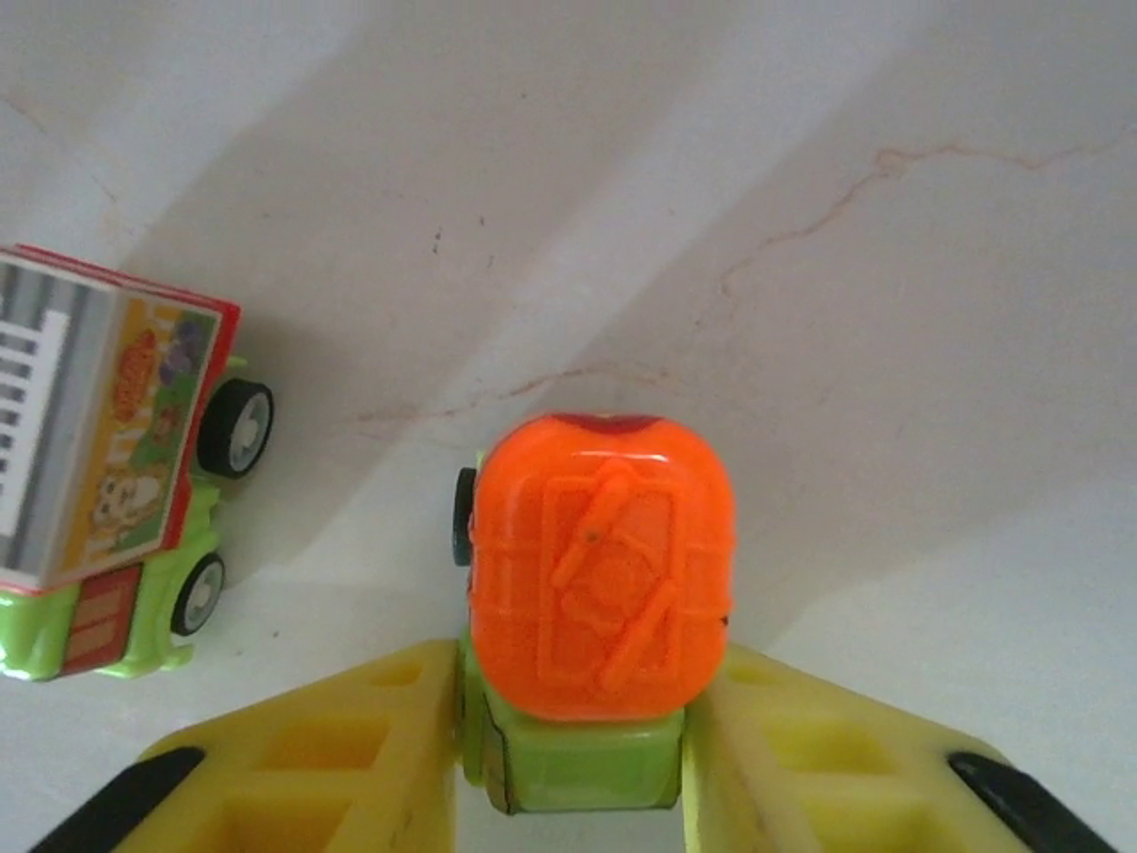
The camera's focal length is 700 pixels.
What is the depth value of the truck seen at (132, 409)? I need it in cm. No need to be exact. Just the number. 7
Does the orange-topped toy seen at (601, 525) stretch wider than 4 centimetres? Answer yes or no. No.
